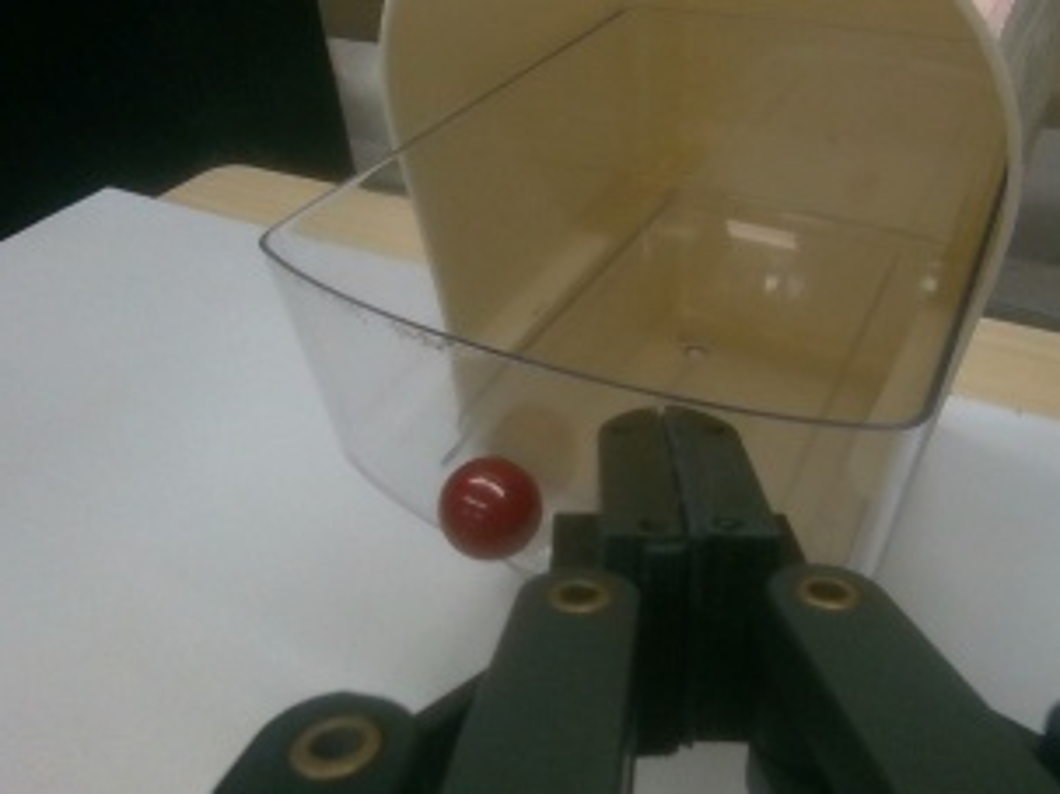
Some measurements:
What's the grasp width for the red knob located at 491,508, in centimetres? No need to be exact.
roughly 2 cm

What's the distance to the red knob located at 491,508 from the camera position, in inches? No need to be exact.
roughly 6 in

